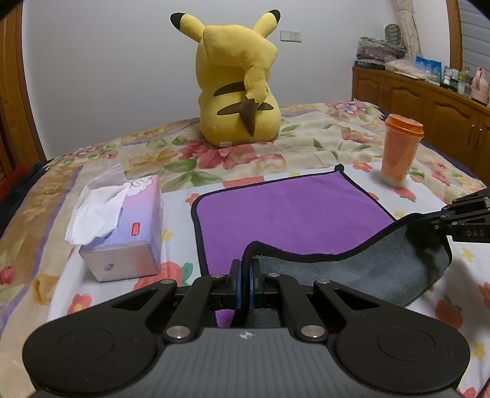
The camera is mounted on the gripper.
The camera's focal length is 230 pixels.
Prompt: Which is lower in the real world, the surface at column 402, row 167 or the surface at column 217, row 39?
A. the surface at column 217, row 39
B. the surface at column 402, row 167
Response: B. the surface at column 402, row 167

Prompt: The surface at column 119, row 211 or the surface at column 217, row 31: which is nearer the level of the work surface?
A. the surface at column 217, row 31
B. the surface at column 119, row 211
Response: B. the surface at column 119, row 211

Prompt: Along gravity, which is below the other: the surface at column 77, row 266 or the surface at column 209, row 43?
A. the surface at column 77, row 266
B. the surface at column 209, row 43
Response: A. the surface at column 77, row 266

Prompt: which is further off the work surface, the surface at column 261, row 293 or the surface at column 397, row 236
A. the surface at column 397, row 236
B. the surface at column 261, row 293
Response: B. the surface at column 261, row 293

